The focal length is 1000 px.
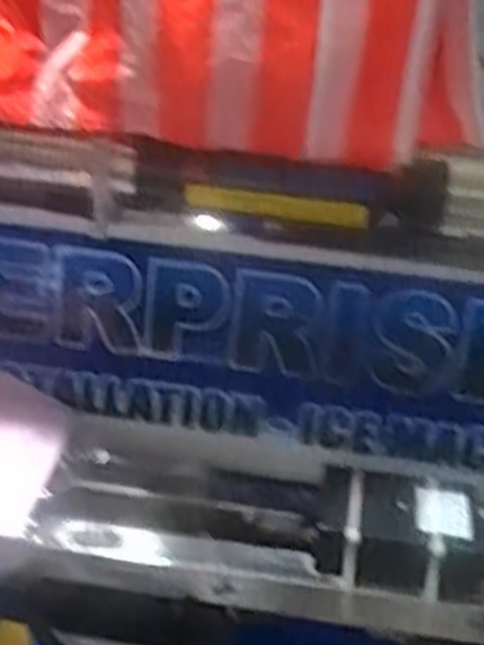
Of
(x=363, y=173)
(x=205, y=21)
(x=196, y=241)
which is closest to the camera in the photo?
(x=205, y=21)

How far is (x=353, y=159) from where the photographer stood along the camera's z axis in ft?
1.86

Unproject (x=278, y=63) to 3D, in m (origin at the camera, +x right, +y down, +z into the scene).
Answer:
(0.020, -0.142, 0.536)

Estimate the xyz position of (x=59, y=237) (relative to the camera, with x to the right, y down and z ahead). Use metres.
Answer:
(-0.118, -0.055, 0.652)

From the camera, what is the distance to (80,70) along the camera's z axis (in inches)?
21.95

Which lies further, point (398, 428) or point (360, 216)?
point (398, 428)

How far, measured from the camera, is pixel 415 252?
62.2cm

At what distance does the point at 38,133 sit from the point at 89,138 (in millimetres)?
30

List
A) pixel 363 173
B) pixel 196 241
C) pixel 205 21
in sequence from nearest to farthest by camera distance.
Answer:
pixel 205 21 < pixel 363 173 < pixel 196 241

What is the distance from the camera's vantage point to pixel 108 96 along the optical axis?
54.5 cm

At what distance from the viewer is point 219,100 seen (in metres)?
0.54

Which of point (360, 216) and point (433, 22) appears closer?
point (433, 22)

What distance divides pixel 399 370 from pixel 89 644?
0.25 m

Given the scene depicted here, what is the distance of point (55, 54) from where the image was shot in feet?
1.83

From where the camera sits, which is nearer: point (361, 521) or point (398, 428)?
point (361, 521)

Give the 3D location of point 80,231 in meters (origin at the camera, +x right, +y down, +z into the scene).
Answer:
(-0.103, -0.059, 0.643)

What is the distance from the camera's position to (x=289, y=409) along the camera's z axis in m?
0.70

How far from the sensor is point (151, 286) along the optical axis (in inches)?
26.02

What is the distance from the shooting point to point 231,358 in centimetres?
68.4

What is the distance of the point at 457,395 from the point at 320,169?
0.629ft

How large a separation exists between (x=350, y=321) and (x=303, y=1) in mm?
221

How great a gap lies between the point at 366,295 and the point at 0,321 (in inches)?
9.84

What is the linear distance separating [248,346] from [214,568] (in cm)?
14.4
